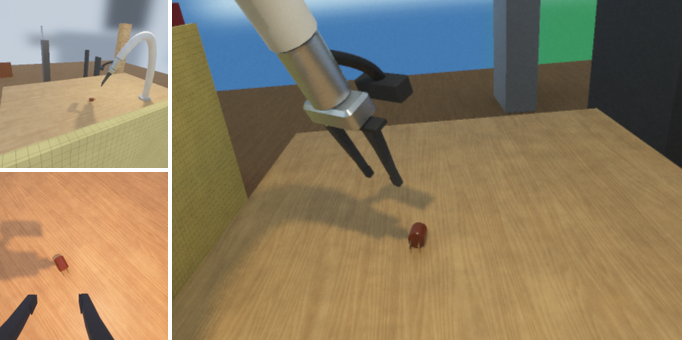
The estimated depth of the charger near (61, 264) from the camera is 0.207 m.
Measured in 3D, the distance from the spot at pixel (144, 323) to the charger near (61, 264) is 0.212 m.
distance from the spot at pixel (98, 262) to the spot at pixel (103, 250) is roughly 0.037 m
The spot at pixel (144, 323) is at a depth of 0.232 m.
